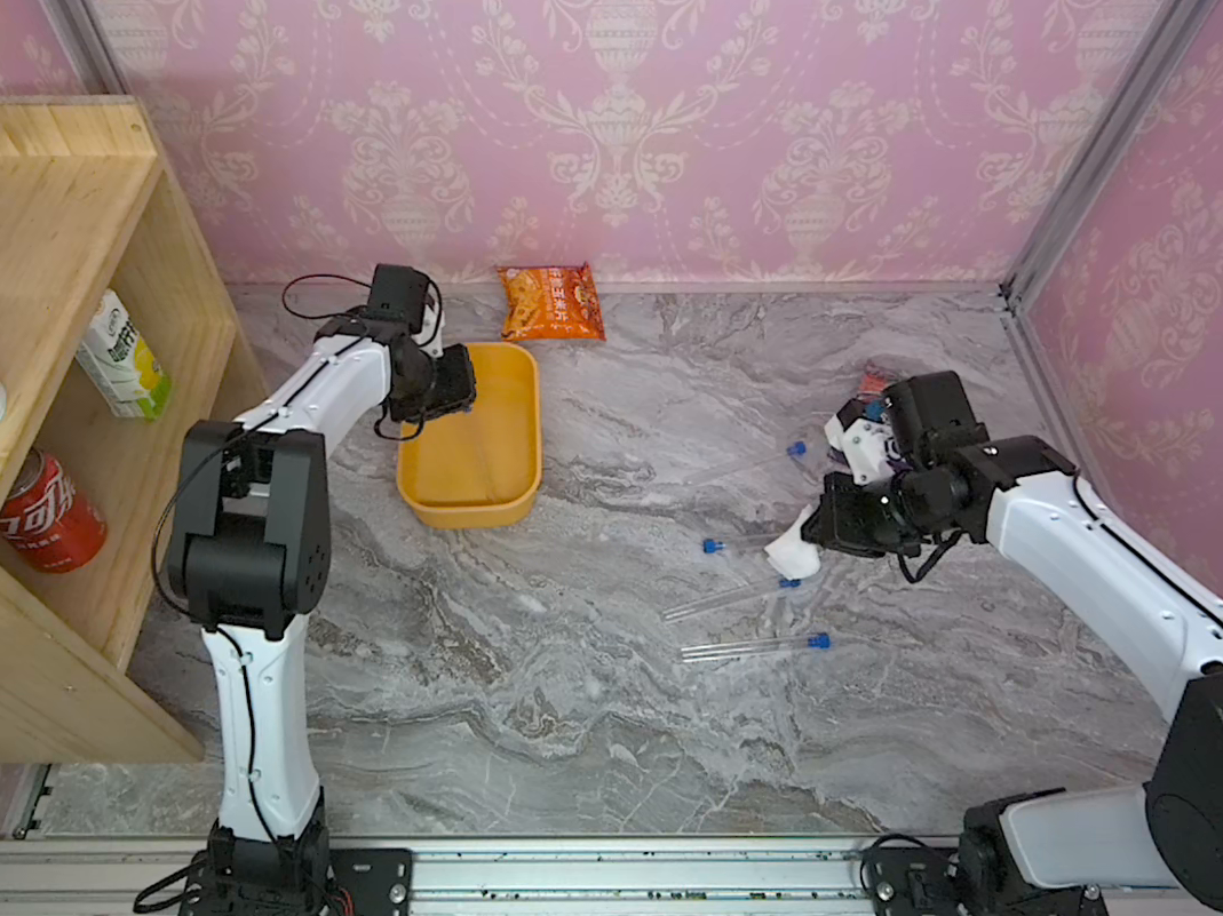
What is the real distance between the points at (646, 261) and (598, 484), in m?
0.366
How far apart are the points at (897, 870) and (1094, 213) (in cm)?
84.3
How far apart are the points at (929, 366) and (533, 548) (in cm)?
58.8
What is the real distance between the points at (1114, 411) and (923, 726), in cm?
52.5
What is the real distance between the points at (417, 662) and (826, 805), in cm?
42.5
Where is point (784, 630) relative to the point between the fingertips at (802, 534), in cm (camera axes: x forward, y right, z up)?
4.8, -0.6, -11.2
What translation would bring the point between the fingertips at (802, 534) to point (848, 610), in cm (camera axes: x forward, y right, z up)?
6.4, 6.8, -9.5
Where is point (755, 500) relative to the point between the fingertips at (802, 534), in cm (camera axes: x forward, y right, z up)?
15.3, -1.4, 1.1
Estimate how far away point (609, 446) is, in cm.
106.6
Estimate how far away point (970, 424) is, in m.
0.688
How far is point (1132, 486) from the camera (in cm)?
104.1
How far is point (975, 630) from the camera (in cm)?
90.9
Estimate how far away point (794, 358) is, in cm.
115.2
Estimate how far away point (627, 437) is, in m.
1.071
